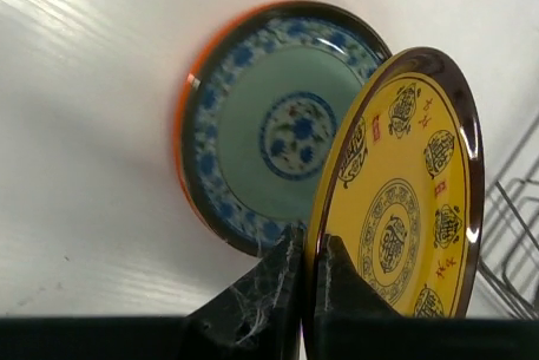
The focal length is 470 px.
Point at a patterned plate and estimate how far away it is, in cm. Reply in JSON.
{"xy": [273, 86], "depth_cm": 26.1}
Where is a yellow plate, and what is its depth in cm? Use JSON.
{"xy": [400, 187], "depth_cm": 19.4}
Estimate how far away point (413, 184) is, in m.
0.202
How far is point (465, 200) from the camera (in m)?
0.225
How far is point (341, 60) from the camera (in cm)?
27.9
